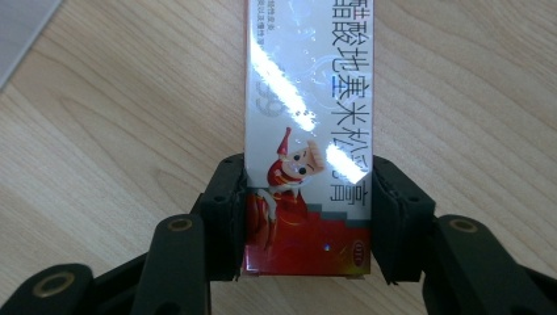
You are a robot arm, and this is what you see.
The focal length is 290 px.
Please tell me whether the spot at pixel 365,298 or the spot at pixel 292,16 is farther from the camera.
[A] the spot at pixel 365,298 [B] the spot at pixel 292,16
A
Please report the distance between the lens and the spot at pixel 237,50.
[A] 4.6 in [B] 2.8 in [C] 7.6 in
A
How far is the spot at pixel 461,53 from me, looking through this camera?
[A] 2.1 in [B] 1.0 in [C] 4.6 in
C
Estimate the camera's range to the spot at pixel 158,89.
[A] 3.2 in [B] 4.7 in
B
